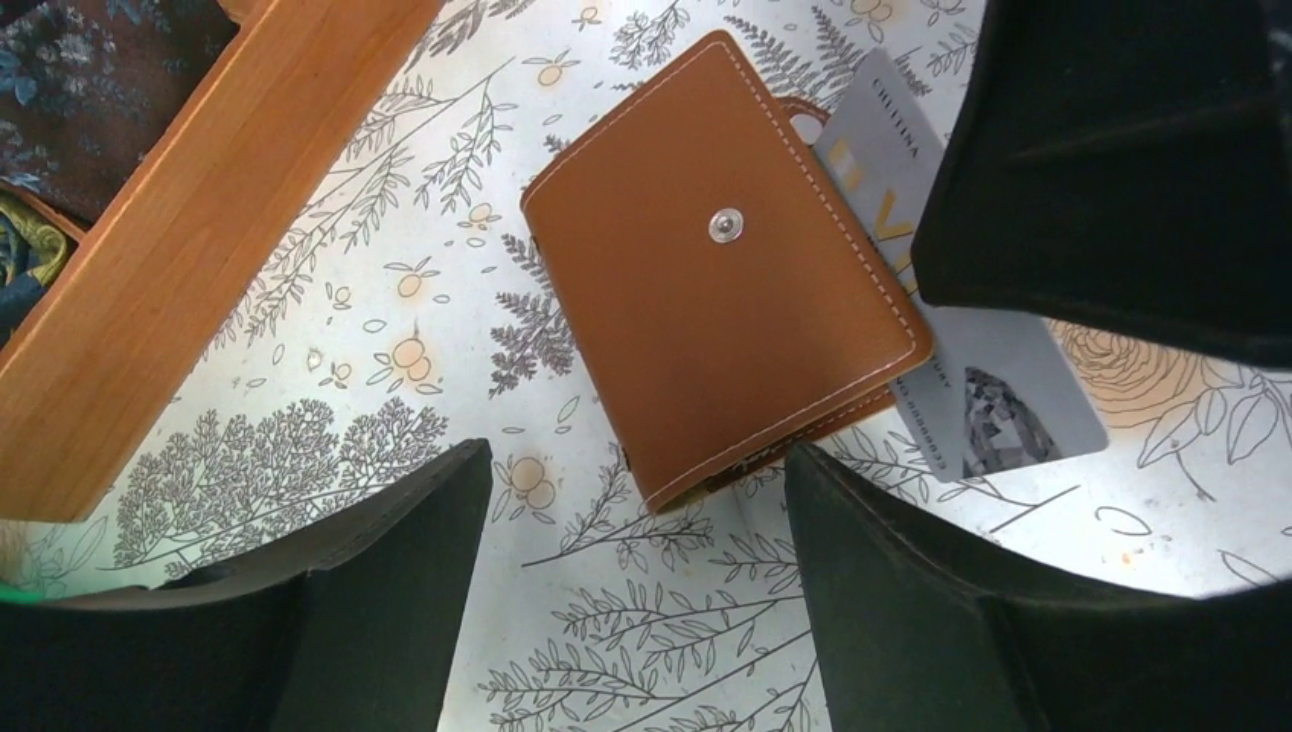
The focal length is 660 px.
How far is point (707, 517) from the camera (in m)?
0.171
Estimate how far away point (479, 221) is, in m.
0.218
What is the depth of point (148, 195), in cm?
19.7
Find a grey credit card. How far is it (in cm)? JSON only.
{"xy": [994, 403], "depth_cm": 12.9}
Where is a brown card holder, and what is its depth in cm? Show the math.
Position in the image: (747, 336)
Edges: (583, 360), (837, 194)
Size in pixels = √((837 − 583)² + (360 − 194)²) = 303 px
True size ≈ 7.6 cm
Depth = focal length × true size / size in pixels = 660 × 7.6 / 303 = 16.6 cm
